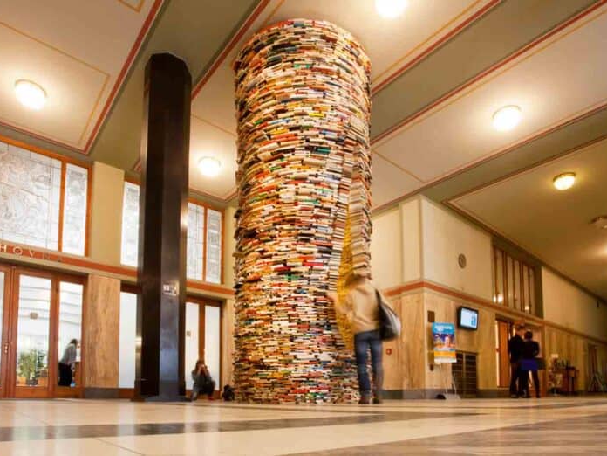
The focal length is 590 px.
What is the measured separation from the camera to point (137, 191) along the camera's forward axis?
1267cm

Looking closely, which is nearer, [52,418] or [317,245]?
[52,418]

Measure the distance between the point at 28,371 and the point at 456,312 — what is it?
30.2 feet

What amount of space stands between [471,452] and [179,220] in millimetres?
6674

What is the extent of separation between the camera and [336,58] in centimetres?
728

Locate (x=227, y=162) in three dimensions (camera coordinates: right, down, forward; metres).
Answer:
(-1.56, -1.35, 12.03)

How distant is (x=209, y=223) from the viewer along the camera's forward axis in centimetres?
1388

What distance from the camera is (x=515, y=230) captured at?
16.0 meters

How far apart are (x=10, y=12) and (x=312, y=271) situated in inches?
208

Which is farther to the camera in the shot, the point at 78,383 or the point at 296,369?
the point at 78,383

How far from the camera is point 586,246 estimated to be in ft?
58.0

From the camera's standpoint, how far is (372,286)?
19.9ft

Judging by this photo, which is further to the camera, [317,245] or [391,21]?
[391,21]

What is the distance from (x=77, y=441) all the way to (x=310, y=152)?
540 centimetres

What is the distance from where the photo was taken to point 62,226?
11.1 metres

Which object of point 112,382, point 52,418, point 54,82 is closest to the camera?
point 52,418

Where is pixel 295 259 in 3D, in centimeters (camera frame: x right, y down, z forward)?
(-9, 35, 639)

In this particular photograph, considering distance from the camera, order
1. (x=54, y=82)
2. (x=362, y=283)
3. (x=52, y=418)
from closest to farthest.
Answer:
(x=52, y=418) < (x=362, y=283) < (x=54, y=82)

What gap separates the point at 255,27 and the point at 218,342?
26.4 ft

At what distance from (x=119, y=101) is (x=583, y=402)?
796cm

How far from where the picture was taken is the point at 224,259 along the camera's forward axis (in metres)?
13.9

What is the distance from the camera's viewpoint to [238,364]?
6724mm

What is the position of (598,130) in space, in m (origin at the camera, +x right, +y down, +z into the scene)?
(5.39, -1.78, 10.83)
